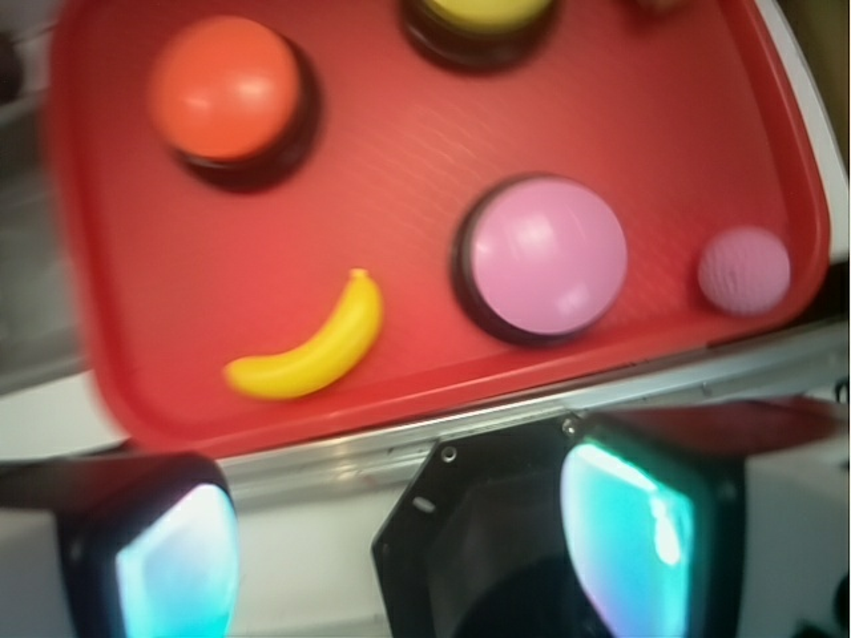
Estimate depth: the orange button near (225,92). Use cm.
19.9 centimetres
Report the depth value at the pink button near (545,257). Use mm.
198 millimetres
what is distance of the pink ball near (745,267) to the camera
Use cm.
20.1 centimetres
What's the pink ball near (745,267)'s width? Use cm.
4.3 centimetres
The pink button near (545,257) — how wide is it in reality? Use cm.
7.4 centimetres
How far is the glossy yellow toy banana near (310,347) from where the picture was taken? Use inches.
8.5 inches
